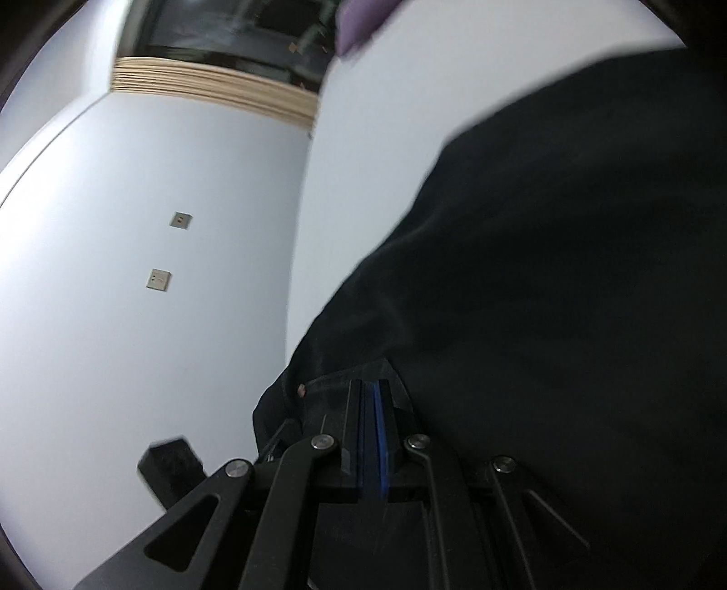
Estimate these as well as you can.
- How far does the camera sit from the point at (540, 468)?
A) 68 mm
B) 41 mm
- A)
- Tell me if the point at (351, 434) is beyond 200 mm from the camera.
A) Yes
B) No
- B)
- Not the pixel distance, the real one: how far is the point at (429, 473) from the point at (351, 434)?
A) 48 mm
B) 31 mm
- B)
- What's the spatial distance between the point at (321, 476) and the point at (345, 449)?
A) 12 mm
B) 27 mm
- A)
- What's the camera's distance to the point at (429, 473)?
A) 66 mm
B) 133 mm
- A)
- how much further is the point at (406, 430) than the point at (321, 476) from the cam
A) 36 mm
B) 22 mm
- B)
